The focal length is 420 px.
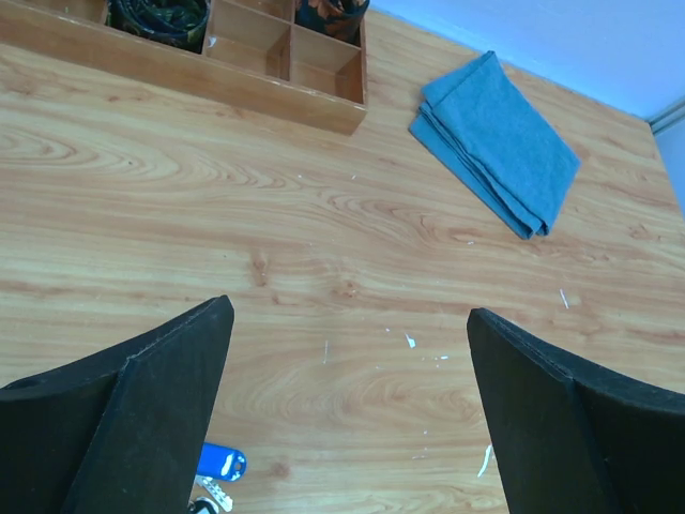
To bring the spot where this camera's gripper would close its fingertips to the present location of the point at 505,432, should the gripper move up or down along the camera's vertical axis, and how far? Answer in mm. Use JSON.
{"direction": "down", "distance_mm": 27}

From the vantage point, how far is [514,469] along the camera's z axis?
105 millimetres

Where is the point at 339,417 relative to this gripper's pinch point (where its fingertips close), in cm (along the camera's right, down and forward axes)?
(-0.8, 12.0, 21.9)

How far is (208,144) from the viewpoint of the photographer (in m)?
0.411

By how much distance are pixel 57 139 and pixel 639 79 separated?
92.9 cm

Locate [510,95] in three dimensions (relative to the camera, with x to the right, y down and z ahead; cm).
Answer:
(24.3, -24.9, 62.7)

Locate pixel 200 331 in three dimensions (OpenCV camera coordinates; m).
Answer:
(-0.043, 0.020, 0.120)

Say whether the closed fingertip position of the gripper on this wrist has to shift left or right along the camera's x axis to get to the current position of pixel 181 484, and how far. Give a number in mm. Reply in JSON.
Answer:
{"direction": "left", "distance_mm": 43}

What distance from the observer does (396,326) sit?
426mm

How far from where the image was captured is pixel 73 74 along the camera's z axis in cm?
37.9

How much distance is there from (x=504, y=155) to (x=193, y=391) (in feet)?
1.824

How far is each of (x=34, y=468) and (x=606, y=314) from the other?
25.64 inches

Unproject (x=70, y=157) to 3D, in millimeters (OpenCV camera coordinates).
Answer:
(-238, -88, 352)

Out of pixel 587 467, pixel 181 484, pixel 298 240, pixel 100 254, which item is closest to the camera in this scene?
pixel 587 467

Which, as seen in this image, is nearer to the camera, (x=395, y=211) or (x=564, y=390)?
(x=564, y=390)

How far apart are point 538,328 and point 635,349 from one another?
179 mm

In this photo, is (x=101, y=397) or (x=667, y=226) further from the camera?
(x=667, y=226)

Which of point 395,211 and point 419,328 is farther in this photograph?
point 395,211

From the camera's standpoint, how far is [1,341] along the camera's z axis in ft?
0.948

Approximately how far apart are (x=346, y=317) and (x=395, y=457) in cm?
13.4

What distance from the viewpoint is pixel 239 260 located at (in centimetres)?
38.2

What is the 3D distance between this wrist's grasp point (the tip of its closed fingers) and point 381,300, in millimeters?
283

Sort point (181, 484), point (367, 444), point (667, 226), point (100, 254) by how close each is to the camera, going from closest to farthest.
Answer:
point (181, 484) < point (100, 254) < point (367, 444) < point (667, 226)

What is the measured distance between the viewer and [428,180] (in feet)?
1.705

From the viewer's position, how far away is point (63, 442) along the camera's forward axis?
0.064 metres

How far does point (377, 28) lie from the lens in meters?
0.586

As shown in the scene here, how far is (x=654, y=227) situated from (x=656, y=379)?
0.281 m
